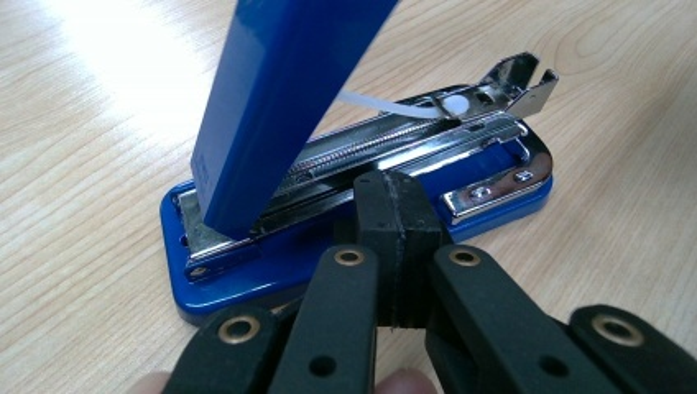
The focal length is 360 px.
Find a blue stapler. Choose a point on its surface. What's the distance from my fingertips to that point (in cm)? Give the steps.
Where the fingertips would meet: at (380, 203), depth ≈ 11.2 cm
Blue stapler: at (250, 217), depth ≈ 9.5 cm
Forward = object depth - fingertip depth = 9.5 - 11.2 = -1.7 cm
Right of the fingertips ≈ -3.6 cm
Down from the fingertips ≈ 0.3 cm
Total distance = sqrt(forward^2 + right^2 + down^2) = sqrt((-1.7)^2 + (-3.6)^2 + 0.3^2) = 4.0 cm
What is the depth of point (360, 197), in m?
0.084
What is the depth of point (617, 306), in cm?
11.1
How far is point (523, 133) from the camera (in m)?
0.126
